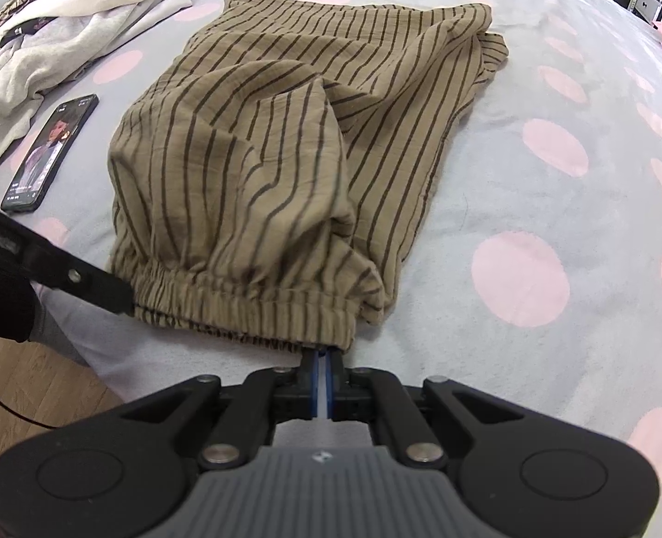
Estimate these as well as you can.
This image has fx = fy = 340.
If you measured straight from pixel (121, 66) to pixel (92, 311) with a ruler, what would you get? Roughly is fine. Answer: ~33 cm
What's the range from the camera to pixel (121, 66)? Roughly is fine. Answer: ~32 cm
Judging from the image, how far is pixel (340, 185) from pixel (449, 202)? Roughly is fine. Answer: ~10 cm
